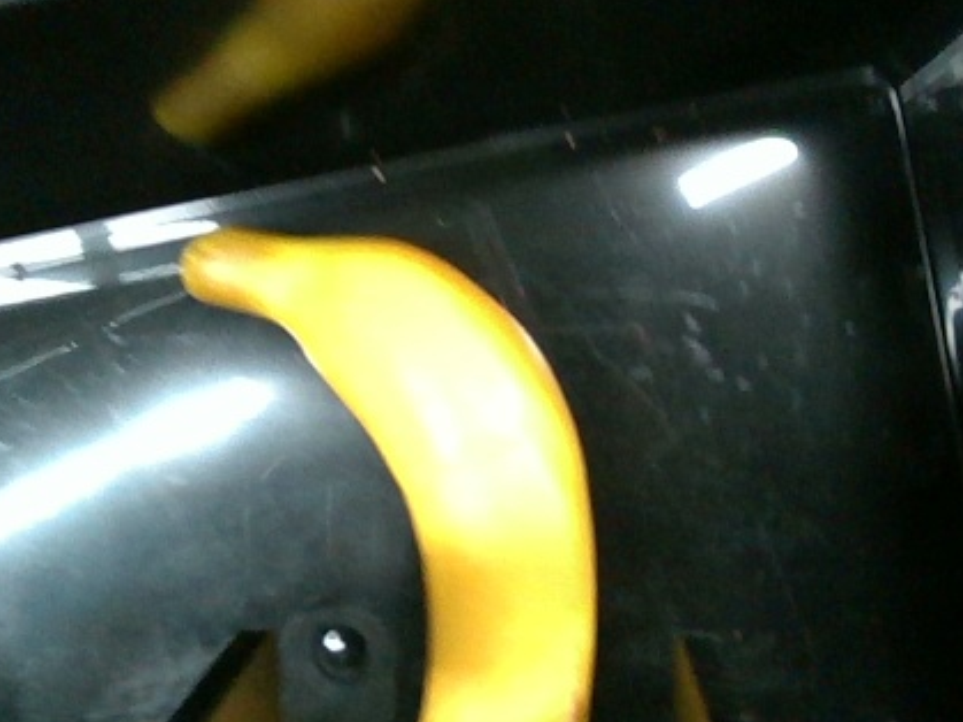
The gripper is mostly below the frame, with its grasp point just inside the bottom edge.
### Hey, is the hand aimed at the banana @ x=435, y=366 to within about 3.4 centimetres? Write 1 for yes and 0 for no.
0

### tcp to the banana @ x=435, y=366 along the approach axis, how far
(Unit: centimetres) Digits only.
1.1

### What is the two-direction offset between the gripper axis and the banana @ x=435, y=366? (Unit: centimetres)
left: 0.8 and up: 6.1

